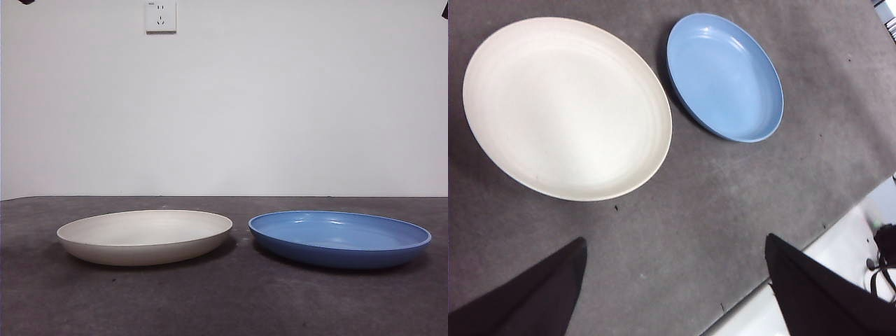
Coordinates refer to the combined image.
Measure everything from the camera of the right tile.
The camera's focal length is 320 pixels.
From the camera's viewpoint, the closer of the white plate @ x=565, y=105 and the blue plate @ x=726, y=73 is the white plate.
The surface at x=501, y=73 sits 30.6 cm from the camera.
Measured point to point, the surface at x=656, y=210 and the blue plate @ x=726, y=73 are 24.6 cm apart.
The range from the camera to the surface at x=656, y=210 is 35.2 cm.
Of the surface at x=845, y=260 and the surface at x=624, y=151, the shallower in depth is the surface at x=624, y=151.
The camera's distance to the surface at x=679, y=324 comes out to 32.3 cm.
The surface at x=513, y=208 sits 28.3 cm from the camera.
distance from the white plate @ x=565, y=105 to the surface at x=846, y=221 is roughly 44.7 cm
